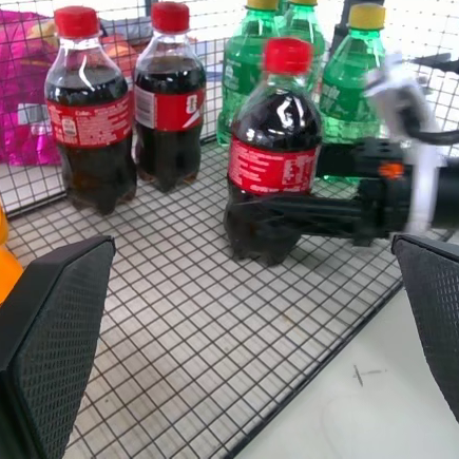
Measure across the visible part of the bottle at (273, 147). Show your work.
Actual span ≈ 14.7 cm
Opposite edges: (253, 255), (295, 39)
Span in pixels = √((295 − 253)² + (255 − 39)²) = 220 px
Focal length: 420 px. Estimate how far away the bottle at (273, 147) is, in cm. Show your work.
Distance from the camera = focal length × actual span ÷ span in pixels = 420 × 14.7 ÷ 220 = 28.1 cm
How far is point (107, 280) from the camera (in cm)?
9.8
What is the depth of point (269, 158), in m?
0.261
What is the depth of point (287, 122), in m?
0.256
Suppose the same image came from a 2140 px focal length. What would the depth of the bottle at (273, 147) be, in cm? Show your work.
Distance from the camera = focal length × actual span ÷ span in pixels = 2140 × 14.7 ÷ 220 = 143.0 cm
